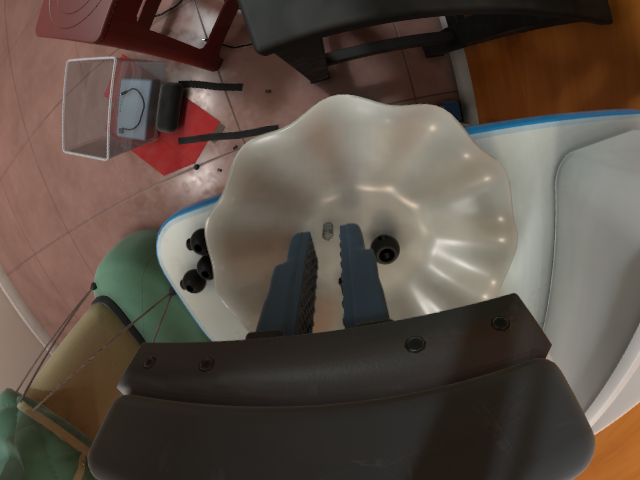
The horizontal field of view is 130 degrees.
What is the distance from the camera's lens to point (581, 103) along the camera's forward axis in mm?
240

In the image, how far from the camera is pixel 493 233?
5.57 inches

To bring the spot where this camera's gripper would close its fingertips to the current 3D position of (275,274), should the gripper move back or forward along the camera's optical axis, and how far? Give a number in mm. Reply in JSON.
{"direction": "back", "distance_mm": 35}

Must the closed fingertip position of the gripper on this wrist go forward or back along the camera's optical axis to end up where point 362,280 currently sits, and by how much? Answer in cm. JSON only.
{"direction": "back", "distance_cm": 5.2}

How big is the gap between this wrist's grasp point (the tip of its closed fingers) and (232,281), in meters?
0.062

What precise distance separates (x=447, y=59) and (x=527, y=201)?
0.673 metres

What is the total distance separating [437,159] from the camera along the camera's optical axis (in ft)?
0.416

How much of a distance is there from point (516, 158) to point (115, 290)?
41.20 inches

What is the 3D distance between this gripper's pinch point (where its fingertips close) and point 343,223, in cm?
2.2

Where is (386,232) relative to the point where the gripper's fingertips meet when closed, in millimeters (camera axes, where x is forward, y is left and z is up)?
(18, -36, 7)

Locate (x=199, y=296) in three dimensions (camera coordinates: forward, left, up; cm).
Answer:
(21.0, 9.7, -4.6)

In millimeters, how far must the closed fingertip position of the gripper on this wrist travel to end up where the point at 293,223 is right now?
27

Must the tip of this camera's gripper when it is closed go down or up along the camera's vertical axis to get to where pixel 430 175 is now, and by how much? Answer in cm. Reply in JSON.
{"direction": "up", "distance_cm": 3.6}

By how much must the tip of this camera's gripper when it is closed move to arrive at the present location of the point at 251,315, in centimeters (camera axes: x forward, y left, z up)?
(1.8, 4.8, -4.6)

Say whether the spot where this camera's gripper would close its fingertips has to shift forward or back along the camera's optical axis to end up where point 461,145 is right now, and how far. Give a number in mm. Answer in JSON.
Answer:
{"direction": "back", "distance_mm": 39}

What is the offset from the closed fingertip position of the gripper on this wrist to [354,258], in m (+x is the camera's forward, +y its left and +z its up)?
(-0.039, -0.009, -0.005)

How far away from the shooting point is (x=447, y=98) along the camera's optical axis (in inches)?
25.86

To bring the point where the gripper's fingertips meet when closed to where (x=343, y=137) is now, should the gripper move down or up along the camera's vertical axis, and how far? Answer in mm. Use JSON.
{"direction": "up", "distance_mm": 50}

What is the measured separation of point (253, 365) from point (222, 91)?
79.9 cm

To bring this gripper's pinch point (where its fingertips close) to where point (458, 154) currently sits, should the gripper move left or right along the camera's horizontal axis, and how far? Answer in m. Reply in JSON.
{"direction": "right", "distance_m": 0.061}
